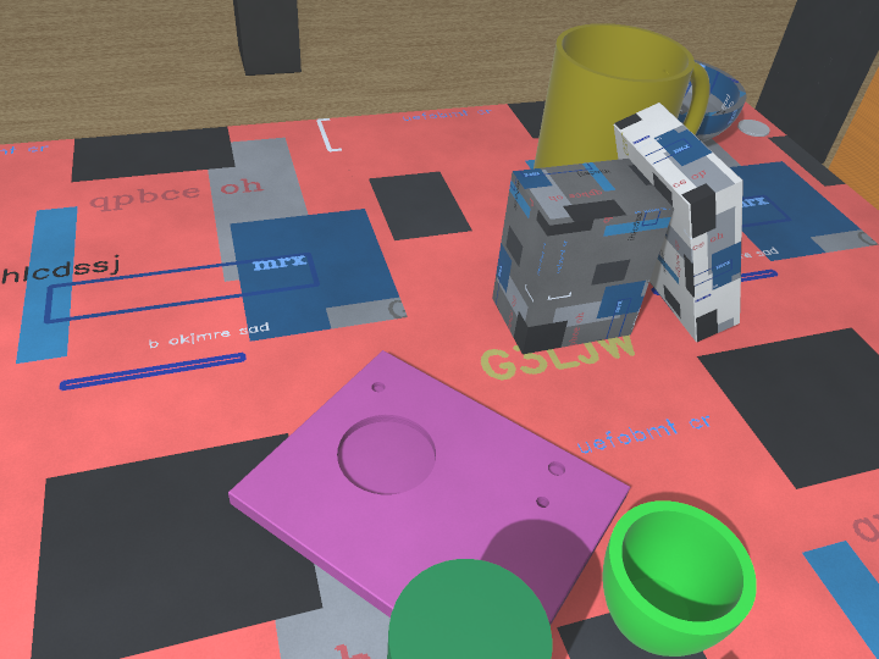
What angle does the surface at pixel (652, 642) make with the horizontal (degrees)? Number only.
79
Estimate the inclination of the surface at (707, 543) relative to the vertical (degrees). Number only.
5
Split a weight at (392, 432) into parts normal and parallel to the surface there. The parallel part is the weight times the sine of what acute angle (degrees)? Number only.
0
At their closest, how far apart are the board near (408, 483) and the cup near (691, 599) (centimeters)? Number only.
1
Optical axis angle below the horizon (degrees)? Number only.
44
